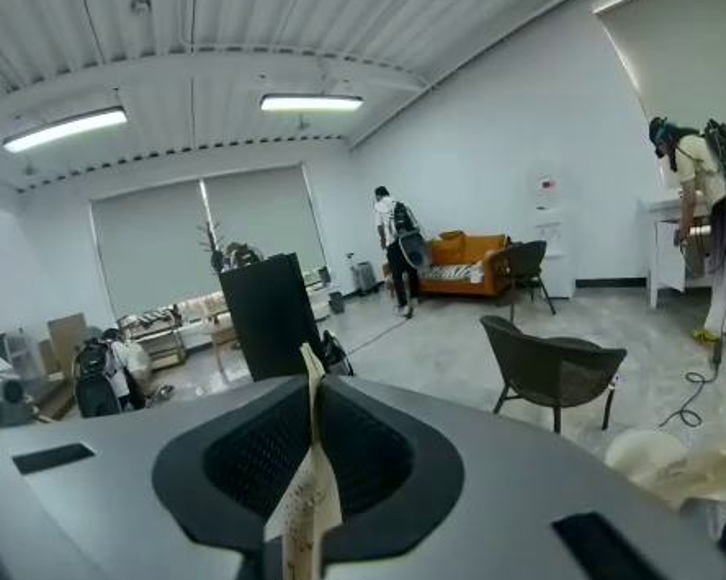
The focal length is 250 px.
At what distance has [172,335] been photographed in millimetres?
2735

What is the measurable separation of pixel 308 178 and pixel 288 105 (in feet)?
6.268

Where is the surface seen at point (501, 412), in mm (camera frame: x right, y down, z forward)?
(753, 668, 1248)

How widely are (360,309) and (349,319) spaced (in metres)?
0.328

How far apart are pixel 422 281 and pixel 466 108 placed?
2215mm

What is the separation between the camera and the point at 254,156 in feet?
10.899

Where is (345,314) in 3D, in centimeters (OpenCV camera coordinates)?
(-24.0, 35.2, 354.2)

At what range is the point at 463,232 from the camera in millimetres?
3125

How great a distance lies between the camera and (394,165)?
11.886 feet

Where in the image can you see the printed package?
(301, 487)

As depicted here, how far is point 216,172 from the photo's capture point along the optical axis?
306.1 centimetres

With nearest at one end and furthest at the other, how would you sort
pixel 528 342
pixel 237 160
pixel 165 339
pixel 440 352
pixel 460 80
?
1. pixel 528 342
2. pixel 440 352
3. pixel 460 80
4. pixel 165 339
5. pixel 237 160

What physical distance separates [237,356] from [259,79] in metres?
3.099

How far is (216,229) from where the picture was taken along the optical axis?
10.705 ft

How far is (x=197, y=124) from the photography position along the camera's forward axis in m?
2.202

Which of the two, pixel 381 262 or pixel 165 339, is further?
pixel 381 262

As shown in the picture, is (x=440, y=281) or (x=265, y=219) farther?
(x=265, y=219)

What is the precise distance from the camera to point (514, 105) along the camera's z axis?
2.062 metres
